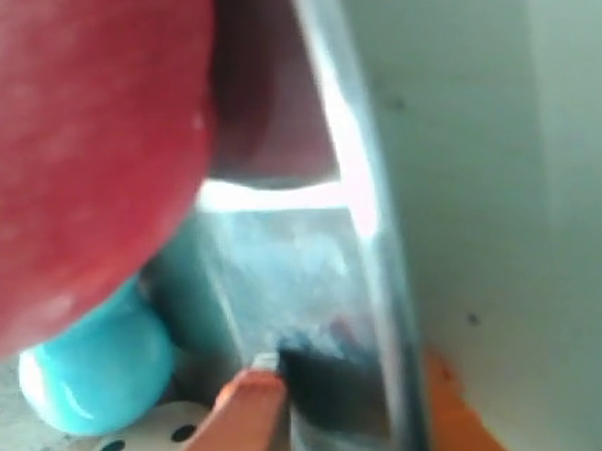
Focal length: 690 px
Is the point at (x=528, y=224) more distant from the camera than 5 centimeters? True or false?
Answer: true
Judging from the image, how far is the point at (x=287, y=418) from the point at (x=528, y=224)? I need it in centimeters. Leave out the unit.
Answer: 4.4
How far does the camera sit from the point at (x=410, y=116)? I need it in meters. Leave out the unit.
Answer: 0.103
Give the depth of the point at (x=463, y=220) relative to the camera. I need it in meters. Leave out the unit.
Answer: 0.104
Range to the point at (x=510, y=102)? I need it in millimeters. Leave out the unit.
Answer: 90
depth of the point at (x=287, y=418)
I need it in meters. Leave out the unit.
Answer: 0.097
